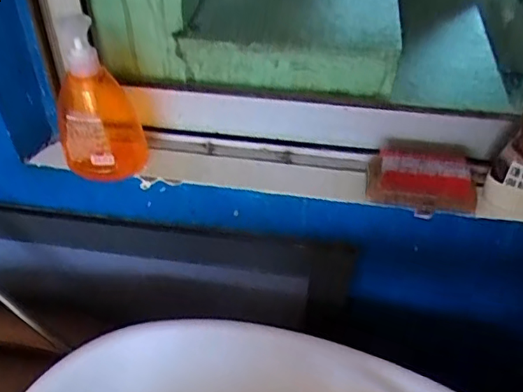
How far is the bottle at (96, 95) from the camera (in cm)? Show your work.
Endpoints: (69, 15), (114, 180)
Actual size: about 18.5 cm
Size in pixels = sqrt((114 - 69)^2 + (180 - 15)^2) = 171 px
Focal length: about 540 px
Depth = focal length * actual size / size in pixels = 540 * 18.5 / 171 = 58.4 cm
